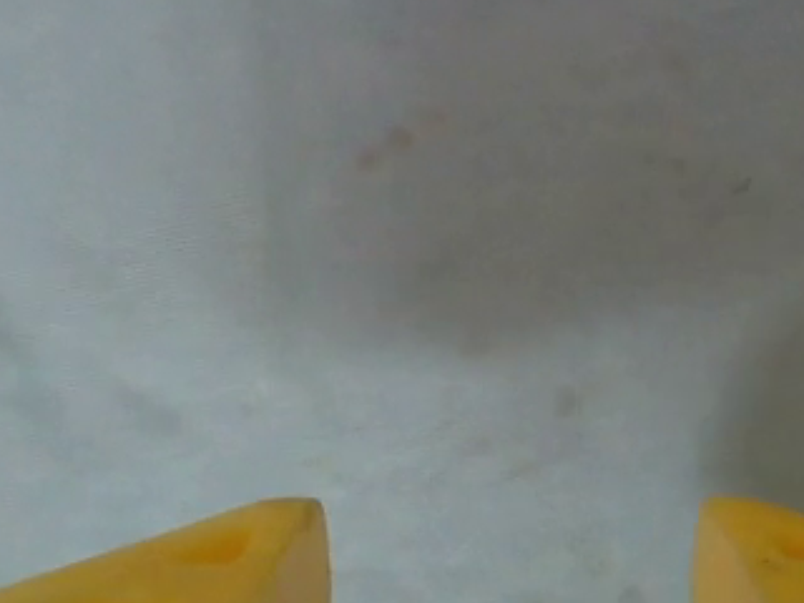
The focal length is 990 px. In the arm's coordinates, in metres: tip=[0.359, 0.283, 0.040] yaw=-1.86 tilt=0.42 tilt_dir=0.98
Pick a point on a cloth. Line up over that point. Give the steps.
Cloth: at (511, 69)
Where the gripper would land: (581, 431)
Gap right in the picture ≈ -0.009 m
Gap up in the picture ≈ 0.040 m
Picture right, in the arm's axes = (cos(yaw), sin(yaw)) = (cos(-1.86), sin(-1.86)) = (-0.285, -0.958)
Picture up, in the arm's axes = (-sin(yaw), cos(yaw)) = (0.958, -0.285)
Move = gap right × picture right + gap up × picture up = -0.009 × (-0.285, -0.958) + 0.040 × (0.958, -0.285) = (0.041, -0.003) m
Target = tip + move = (0.359, 0.283) + (0.041, -0.003) = (0.400, 0.280) m
Length of the move = √(0.041² + (-0.003)²) = 0.041 m
Lined up before moving (within 0.02 m)? 0.041 ≥ 0.02, so no
